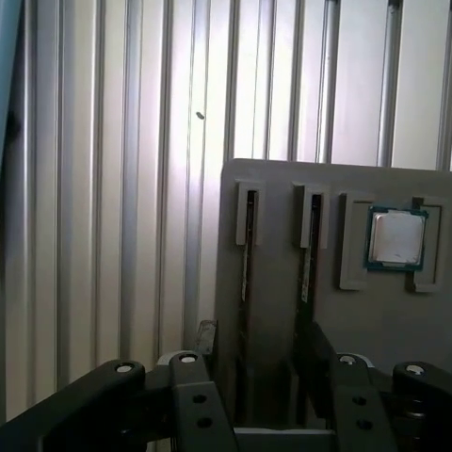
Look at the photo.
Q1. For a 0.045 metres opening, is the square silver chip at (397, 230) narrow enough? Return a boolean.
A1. true

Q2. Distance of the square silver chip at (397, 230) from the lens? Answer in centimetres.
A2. 22.0

